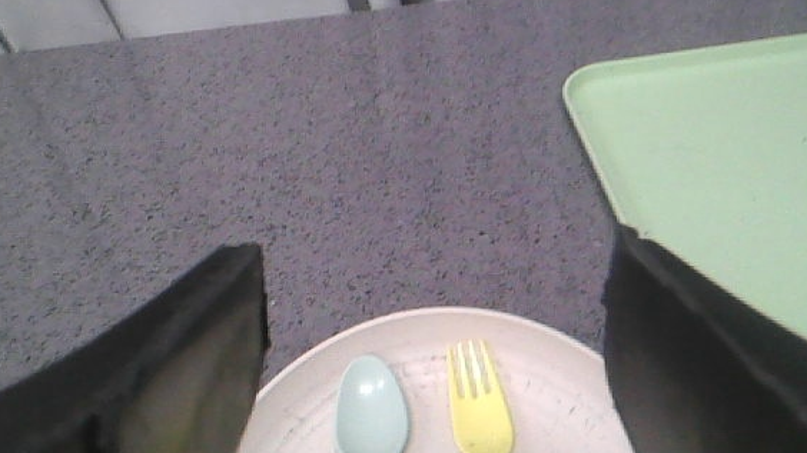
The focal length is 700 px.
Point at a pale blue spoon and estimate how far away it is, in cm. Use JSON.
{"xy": [371, 416], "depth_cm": 31.2}
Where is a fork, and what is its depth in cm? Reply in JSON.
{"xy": [482, 427], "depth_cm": 30.7}
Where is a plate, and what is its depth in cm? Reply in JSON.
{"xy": [571, 447], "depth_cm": 30.3}
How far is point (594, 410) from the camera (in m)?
0.308
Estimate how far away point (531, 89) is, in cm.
50.0
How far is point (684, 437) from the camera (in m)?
0.088
